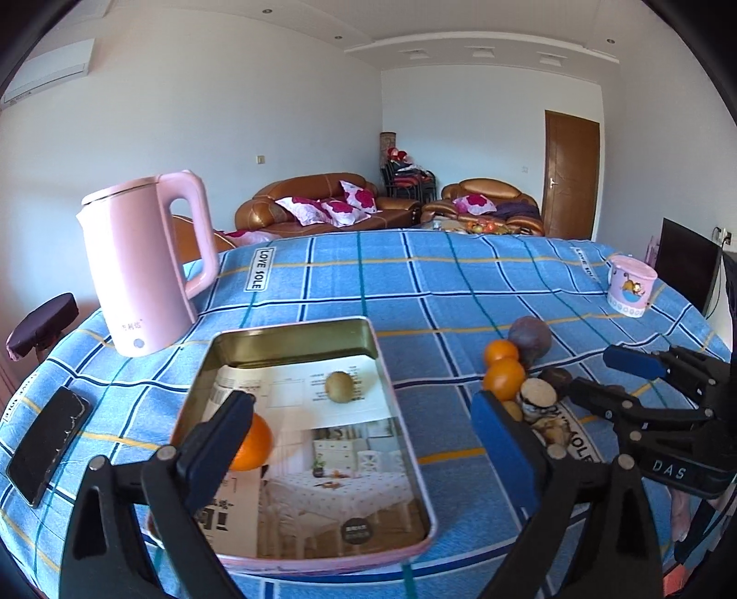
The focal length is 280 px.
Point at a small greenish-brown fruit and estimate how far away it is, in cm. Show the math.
Position in the image: (339, 385)
Edges: (324, 387), (353, 387)
Apparent size = 353 - 324 = 29 px
Actual size ~ 2.3 cm
Distance = focal length * actual size / apparent size = 280 * 2.3 / 29 = 22.2 cm
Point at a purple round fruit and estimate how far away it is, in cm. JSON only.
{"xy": [530, 333], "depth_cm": 24.0}
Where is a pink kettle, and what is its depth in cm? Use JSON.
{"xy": [144, 294], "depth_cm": 26.6}
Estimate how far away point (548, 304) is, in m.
0.354
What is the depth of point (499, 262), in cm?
43.0
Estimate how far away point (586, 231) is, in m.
3.084
